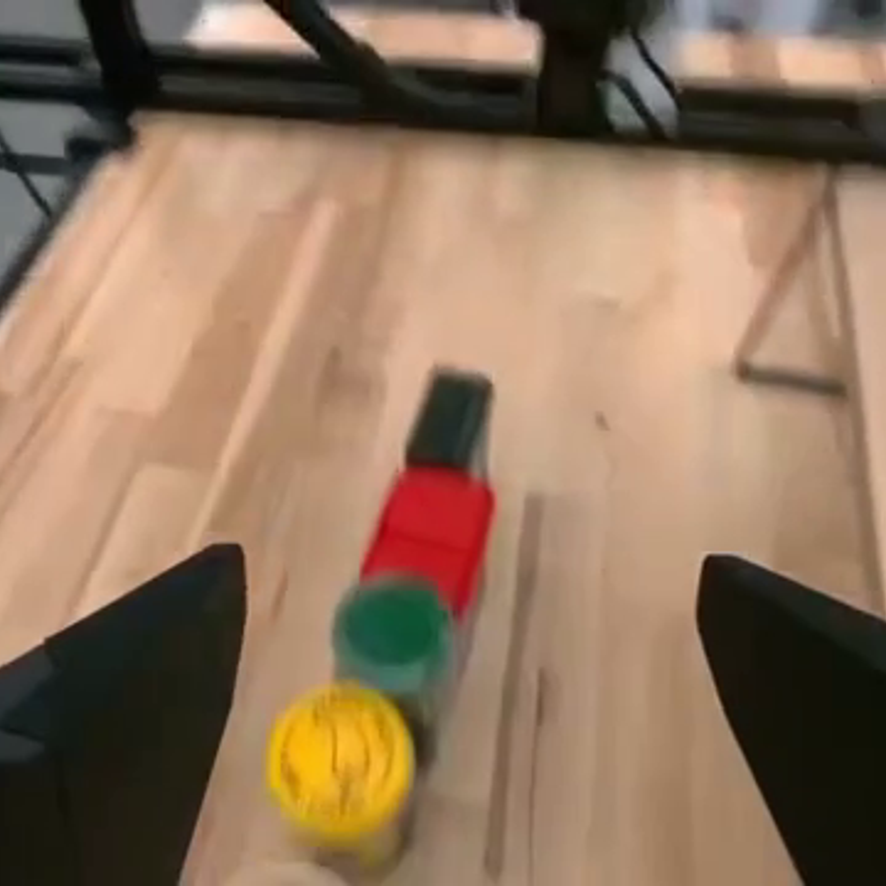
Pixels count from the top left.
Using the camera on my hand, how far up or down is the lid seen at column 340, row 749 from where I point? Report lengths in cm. 12.9 cm down relative to the gripper axis.
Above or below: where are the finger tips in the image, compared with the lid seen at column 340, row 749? The finger tips appear above the lid seen at column 340, row 749 in the image.
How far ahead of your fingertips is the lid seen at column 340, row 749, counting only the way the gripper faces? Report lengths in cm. 11.5 cm ahead.
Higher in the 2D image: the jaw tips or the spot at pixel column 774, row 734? The jaw tips are higher in the 2D image.
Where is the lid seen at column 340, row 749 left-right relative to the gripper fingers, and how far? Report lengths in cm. About 3.1 cm left.
